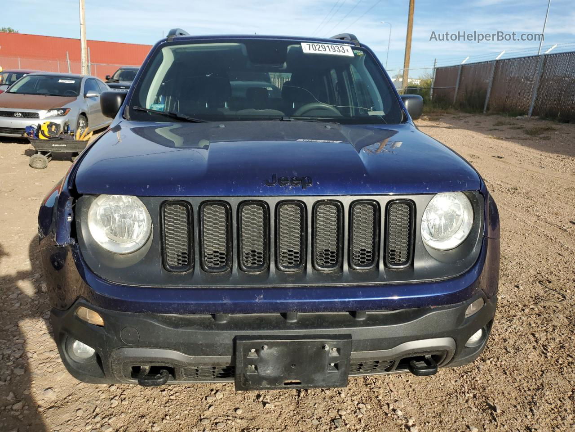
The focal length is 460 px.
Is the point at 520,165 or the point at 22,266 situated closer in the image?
the point at 22,266

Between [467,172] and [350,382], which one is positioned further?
[350,382]

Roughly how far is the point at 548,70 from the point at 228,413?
767 inches

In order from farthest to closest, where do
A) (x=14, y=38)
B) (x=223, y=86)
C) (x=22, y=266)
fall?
(x=14, y=38), (x=22, y=266), (x=223, y=86)

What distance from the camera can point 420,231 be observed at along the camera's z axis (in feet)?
6.15

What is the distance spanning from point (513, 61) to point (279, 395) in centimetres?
2131

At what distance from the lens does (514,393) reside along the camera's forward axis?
2.42 meters

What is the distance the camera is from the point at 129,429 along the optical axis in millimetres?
2148

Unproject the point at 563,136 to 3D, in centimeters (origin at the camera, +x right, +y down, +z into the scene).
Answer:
(772, -223, 1277)

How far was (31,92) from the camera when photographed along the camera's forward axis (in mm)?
10352

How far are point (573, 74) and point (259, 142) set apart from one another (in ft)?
59.0

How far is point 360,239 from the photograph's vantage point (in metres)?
1.86

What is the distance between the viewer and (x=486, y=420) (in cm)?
223

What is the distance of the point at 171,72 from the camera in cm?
316

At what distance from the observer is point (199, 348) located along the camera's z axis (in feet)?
5.79

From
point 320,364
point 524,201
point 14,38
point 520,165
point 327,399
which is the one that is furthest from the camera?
point 14,38

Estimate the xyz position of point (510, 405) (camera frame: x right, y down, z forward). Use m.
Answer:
(1.14, 0.96, 2.33)

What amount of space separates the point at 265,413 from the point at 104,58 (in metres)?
48.4

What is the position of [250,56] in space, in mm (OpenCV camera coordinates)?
(-260, -1133, 3240)

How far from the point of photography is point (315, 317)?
1799 millimetres

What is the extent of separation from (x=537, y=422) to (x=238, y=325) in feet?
5.18

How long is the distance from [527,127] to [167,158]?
15735 millimetres

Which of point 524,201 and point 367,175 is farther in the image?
point 524,201
